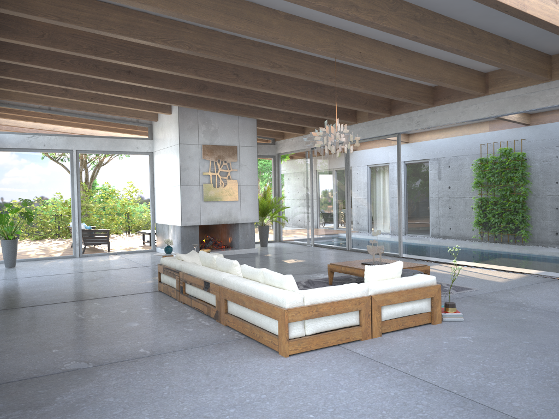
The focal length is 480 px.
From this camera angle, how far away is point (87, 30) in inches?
252

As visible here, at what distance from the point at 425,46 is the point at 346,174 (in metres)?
5.12

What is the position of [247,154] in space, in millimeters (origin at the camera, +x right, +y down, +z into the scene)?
(-800, -1387, 12122)

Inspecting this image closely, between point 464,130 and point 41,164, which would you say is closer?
point 41,164

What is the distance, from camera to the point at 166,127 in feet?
39.2

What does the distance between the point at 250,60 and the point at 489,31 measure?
3457mm

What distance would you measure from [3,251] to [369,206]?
322 inches

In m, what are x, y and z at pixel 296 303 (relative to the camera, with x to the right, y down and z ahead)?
(0.15, 0.83, 4.28)

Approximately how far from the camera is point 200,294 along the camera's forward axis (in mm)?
5930

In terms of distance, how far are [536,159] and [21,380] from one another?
40.3 feet

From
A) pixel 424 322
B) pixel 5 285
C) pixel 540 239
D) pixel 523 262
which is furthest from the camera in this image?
pixel 540 239

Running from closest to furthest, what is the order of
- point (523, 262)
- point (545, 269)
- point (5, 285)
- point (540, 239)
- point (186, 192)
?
point (5, 285)
point (545, 269)
point (523, 262)
point (186, 192)
point (540, 239)

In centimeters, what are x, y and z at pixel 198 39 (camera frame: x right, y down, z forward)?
(-118, -248, 707)

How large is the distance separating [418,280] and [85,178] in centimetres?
966

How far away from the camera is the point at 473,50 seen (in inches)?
260

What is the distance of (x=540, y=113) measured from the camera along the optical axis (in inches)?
481

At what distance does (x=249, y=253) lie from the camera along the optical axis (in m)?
12.1

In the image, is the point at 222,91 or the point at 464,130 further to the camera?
the point at 464,130

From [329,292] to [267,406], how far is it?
148 cm

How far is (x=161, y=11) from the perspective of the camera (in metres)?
5.65

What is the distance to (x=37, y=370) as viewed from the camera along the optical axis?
13.2 ft

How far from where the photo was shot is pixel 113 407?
3268 mm

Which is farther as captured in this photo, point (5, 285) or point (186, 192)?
point (186, 192)
